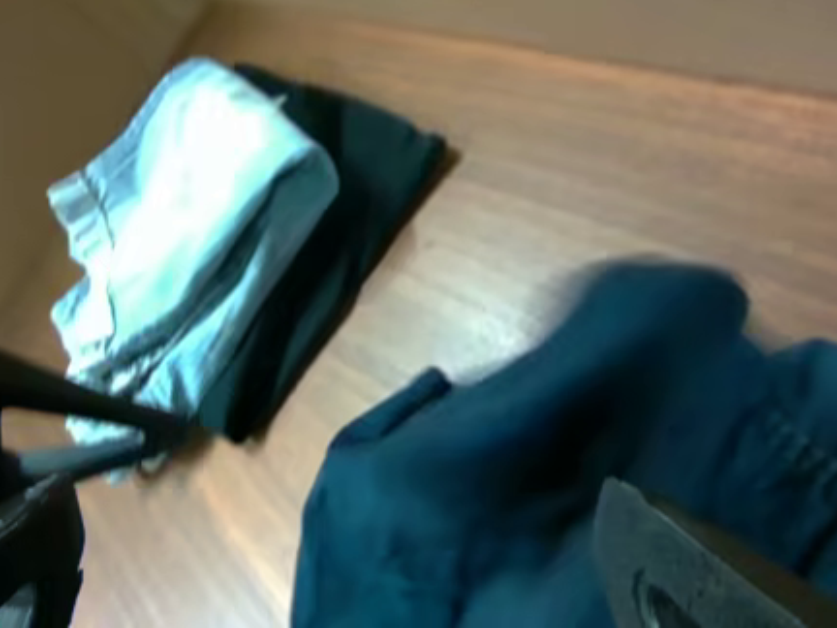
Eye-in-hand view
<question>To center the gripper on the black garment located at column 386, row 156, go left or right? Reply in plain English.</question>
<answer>To reach the black garment located at column 386, row 156, the hand has to go right.</answer>
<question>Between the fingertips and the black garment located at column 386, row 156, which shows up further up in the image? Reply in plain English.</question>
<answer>In the image, the black garment located at column 386, row 156 appears further up.</answer>
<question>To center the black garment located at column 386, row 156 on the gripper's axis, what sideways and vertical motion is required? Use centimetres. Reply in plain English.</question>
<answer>The alignment correction needed for the black garment located at column 386, row 156 in the gripper's own frame is 2.1 cm right and 3.3 cm down.</answer>
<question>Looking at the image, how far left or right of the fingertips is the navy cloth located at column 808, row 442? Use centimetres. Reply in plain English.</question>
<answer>The side-to-side move that centers the gripper on the navy cloth located at column 808, row 442 is 17.5 cm right.</answer>
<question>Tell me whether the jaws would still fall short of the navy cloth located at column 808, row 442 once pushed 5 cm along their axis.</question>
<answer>yes</answer>
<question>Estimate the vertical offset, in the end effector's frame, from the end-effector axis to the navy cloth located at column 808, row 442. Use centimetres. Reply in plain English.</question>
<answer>The gripper's vertical error to the navy cloth located at column 808, row 442, expressed in its own frame, is 8.6 cm down.</answer>
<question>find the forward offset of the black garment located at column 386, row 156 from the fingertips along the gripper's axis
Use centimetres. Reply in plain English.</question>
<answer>Depth-wise, along the approach, the black garment located at column 386, row 156 lies in front of the fingers by 36.1 cm.</answer>
